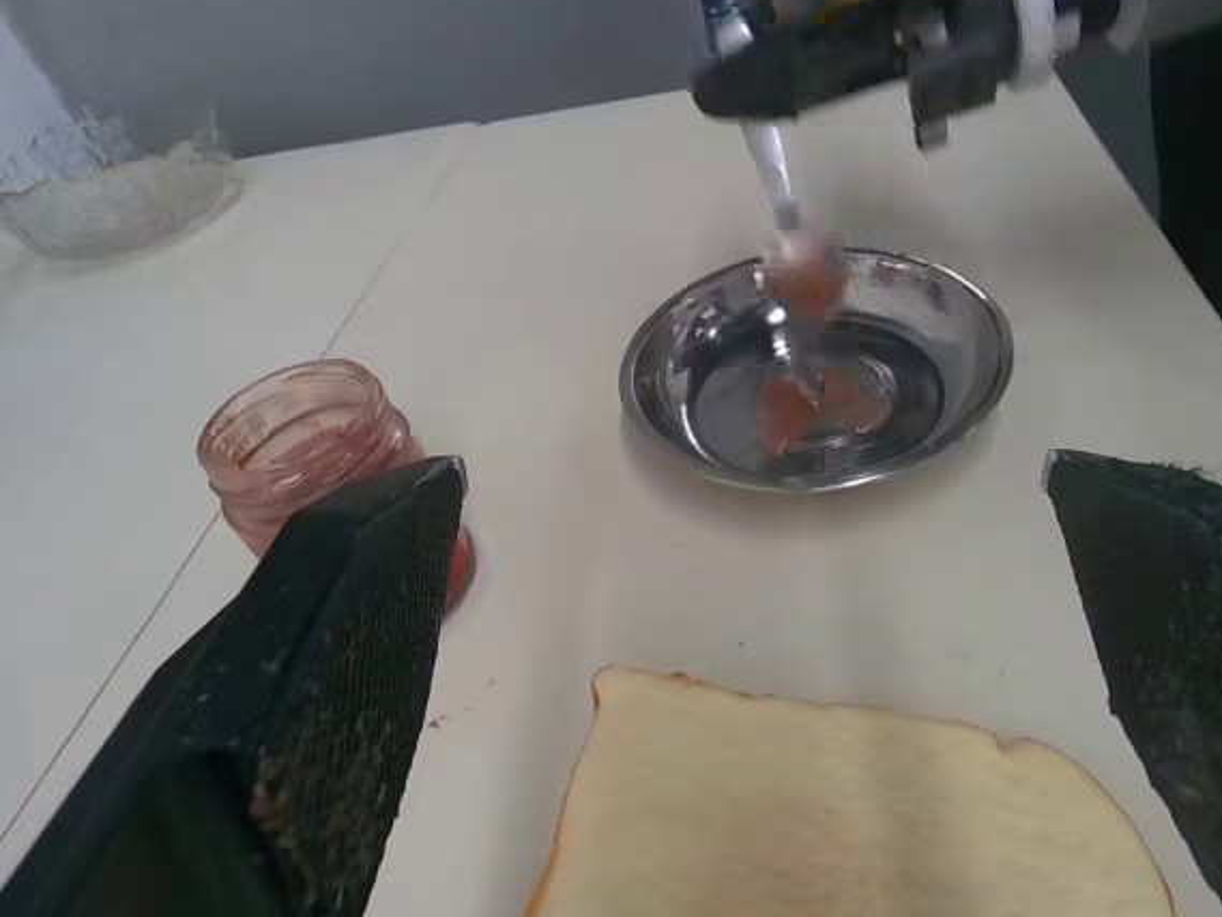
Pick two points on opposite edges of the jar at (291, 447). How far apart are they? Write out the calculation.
True size ≈ 5.3 cm
Opposite edges: (217, 493), (383, 393)
Size in pixels = √((383 - 217)² + (493 - 393)²) = 194 px
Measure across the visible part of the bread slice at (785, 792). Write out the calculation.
True size ≈ 12.8 cm
Opposite edges: (568, 792), (1104, 792)
Size in pixels = 1104 - 568 = 536 px
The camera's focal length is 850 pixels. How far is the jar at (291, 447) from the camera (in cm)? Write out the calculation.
Depth = focal length × true size / size in pixels = 850 × 5.3 / 194 = 23.2 cm
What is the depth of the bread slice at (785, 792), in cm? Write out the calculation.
Depth = focal length × true size / size in pixels = 850 × 12.8 / 536 = 20.3 cm
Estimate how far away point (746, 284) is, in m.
0.355
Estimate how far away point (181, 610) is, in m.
0.303
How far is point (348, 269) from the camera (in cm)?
49.5
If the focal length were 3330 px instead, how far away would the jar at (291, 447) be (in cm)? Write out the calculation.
Depth = focal length × true size / size in pixels = 3330 × 5.3 / 194 = 91.0 cm
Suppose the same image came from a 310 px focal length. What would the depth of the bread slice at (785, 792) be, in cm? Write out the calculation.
Depth = focal length × true size / size in pixels = 310 × 12.8 / 536 = 7.4 cm
